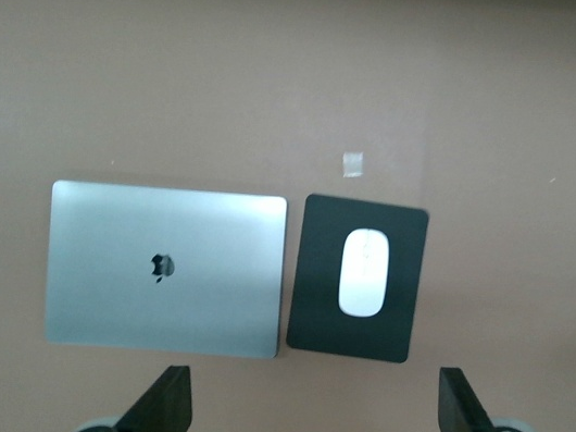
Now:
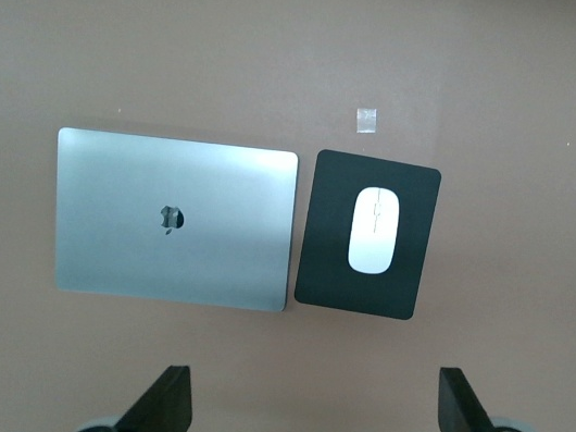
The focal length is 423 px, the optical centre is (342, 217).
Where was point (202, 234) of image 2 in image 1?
[193, 281]
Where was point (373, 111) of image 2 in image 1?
[359, 155]
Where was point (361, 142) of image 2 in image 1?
[348, 185]
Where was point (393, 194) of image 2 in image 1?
[382, 235]
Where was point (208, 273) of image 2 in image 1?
[198, 321]
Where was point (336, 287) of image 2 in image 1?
[328, 331]
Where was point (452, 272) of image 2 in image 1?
[445, 312]
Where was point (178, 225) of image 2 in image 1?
[169, 273]
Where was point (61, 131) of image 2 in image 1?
[55, 184]
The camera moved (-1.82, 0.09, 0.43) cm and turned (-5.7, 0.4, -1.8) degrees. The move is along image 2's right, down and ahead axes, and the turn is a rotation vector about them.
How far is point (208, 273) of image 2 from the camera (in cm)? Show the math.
In image 1: (198, 321)
Lens distortion: small
Without the rotation = (198, 321) rotated by (5.7, -0.4, 1.8) degrees = (195, 273)
Parallax in x = 195 - 208 = -13 px
Pixels from centre = 195 - 342 = -147 px
Depth = (focal length * move right - pixels from centre * move ahead) / parallax = (423 * (-1.82) - (-147) * 0.43) / (-13) = (-769.86 - (-63.21)) / (-13) = -706.65 / (-13) = 54.4 cm
